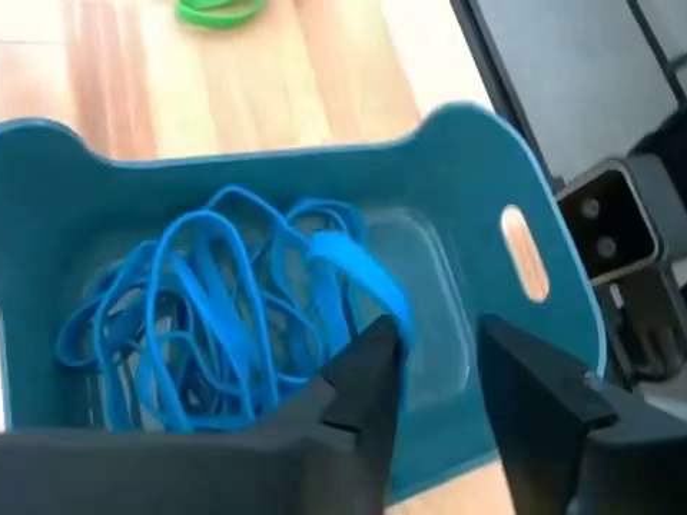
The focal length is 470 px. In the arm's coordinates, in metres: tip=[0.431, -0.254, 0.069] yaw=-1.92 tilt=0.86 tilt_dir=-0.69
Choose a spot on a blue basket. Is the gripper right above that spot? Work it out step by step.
Blue basket: at (46, 209)
Going straight down, the gripper lands at: (357, 391)
Offset right in the picture ≈ -0.096 m
Offset up in the picture ≈ 0.033 m
Picture right, in the arm's axes = (cos(yaw), sin(yaw)) = (cos(-1.92), sin(-1.92)) = (-0.342, -0.940)
Picture up, in the arm's axes = (-sin(yaw), cos(yaw)) = (0.940, -0.342)
Move = offset right × picture right + offset up × picture up = -0.096 × (-0.342, -0.940) + 0.033 × (0.940, -0.342) = (0.064, 0.079) m
Goal = tip + move = (0.431, -0.254) + (0.064, 0.079) = (0.495, -0.175) m
Distance to move = √(0.064² + 0.079²) = 0.102 m
Lined up (within 0.02 m)? 0.102 ≥ 0.02, so no
